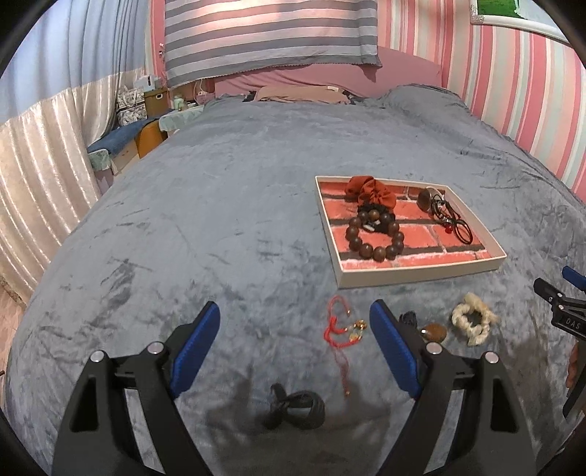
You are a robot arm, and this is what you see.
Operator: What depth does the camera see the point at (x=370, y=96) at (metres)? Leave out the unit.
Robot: 1.515
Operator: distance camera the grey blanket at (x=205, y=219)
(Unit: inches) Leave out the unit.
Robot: 14.7
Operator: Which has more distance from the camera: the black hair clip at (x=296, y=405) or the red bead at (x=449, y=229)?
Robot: red bead
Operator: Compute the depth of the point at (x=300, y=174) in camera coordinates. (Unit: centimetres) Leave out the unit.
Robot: 50.2
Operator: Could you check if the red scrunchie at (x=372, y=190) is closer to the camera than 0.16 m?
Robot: Nope.
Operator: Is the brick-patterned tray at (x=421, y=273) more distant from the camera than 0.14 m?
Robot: Yep.
